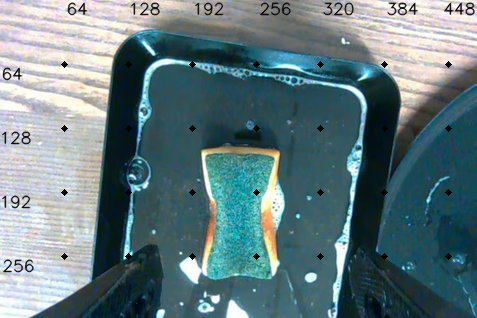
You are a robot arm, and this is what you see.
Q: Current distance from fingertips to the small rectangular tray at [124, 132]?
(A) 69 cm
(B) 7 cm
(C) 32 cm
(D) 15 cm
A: D
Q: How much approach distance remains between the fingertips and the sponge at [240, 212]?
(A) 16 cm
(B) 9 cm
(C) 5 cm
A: B
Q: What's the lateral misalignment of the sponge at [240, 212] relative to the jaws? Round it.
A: left 1 cm
